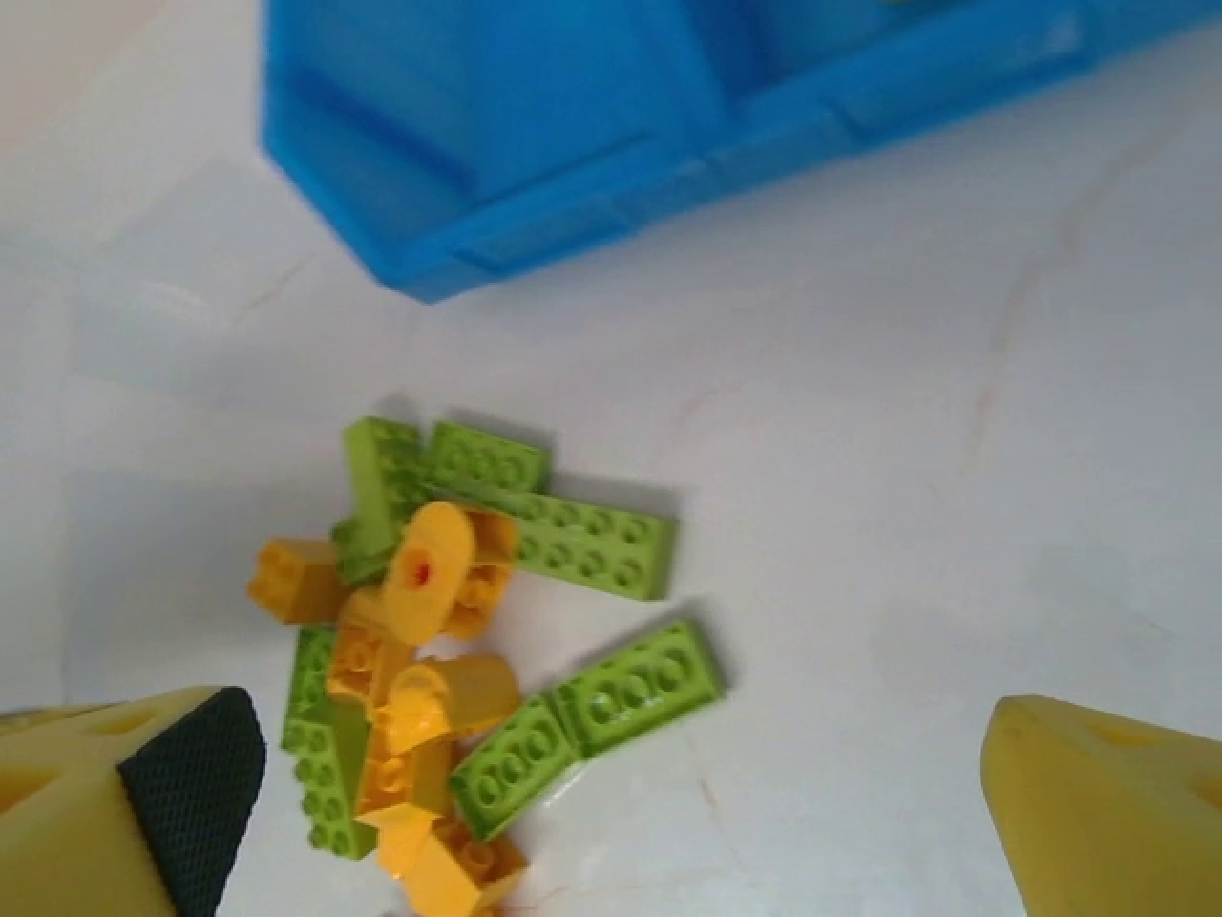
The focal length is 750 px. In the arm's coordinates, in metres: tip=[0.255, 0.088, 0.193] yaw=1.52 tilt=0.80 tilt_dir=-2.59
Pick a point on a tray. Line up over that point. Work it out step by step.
Tray: at (535, 115)
Spot straight below the gripper: (891, 641)
Error right in the image ≈ -0.146 m
Error up in the image ≈ 0.238 m
Image right, in the arm's axes = (cos(yaw), sin(yaw)) = (cos(1.52), sin(1.52)) = (0.051, 0.999)
Image up, in the arm's axes = (-sin(yaw), cos(yaw)) = (-0.999, 0.051)
Move = error right * image right + error up * image up = -0.146 * (0.051, 0.999) + 0.238 * (-0.999, 0.051) = (-0.245, -0.134) m
Target = tip + move = (0.255, 0.088) + (-0.245, -0.134) = (0.010, -0.046) m
Distance to move = sqrt((-0.245)^2 + (-0.134)^2) = 0.279 m
Lined up to begin with (within 0.02 m)? 0.279 >= 0.02, so no
